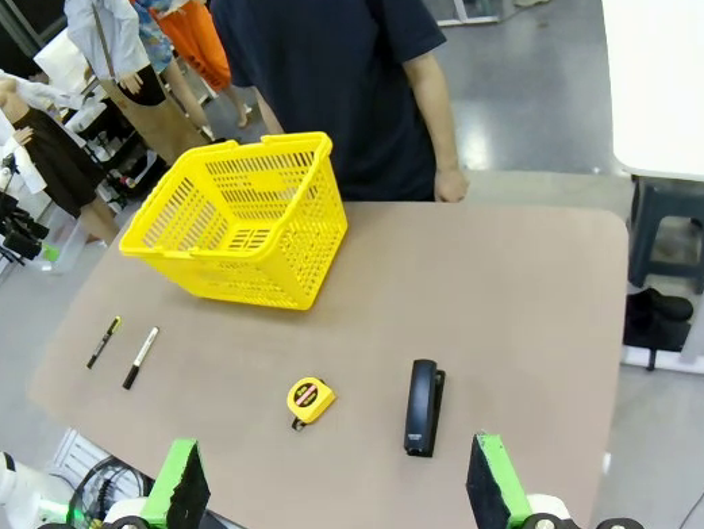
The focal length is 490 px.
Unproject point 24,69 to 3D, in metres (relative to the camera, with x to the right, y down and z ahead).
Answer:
(-2.907, -1.816, 3.487)

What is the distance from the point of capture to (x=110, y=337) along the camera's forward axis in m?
0.958

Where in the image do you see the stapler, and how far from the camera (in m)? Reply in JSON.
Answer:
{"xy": [423, 406], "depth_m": 0.570}

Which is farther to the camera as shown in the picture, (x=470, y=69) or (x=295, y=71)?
(x=470, y=69)

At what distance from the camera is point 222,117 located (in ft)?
11.587

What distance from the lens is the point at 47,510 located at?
798 millimetres

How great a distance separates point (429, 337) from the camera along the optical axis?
2.232 ft

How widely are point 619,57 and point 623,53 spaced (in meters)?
0.024

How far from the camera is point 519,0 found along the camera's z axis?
120.97 inches

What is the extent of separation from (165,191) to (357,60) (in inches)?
17.08

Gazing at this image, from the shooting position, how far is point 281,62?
88.9cm

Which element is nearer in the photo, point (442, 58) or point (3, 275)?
point (442, 58)

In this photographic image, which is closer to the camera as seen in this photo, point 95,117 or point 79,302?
point 79,302

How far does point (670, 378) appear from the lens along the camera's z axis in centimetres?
130.7

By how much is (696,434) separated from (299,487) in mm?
1271

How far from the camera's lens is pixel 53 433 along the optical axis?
6.906 feet

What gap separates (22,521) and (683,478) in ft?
5.603

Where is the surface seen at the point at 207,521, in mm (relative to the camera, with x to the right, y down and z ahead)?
(-252, 449, 753)
